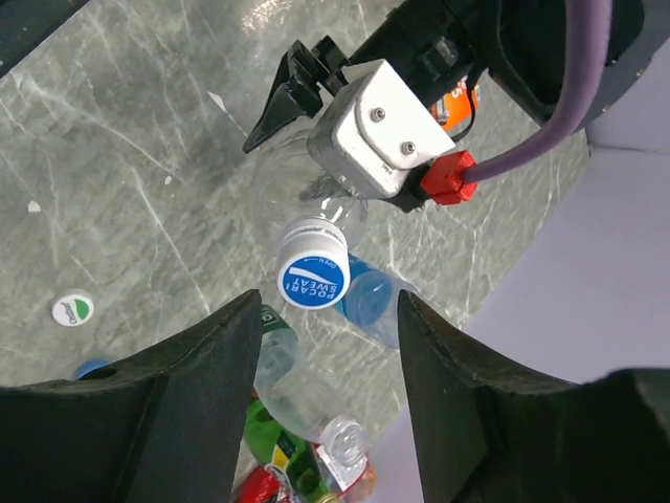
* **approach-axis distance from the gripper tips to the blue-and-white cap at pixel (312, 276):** 0.6 inches
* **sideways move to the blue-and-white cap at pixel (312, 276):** 0.3 inches to the left
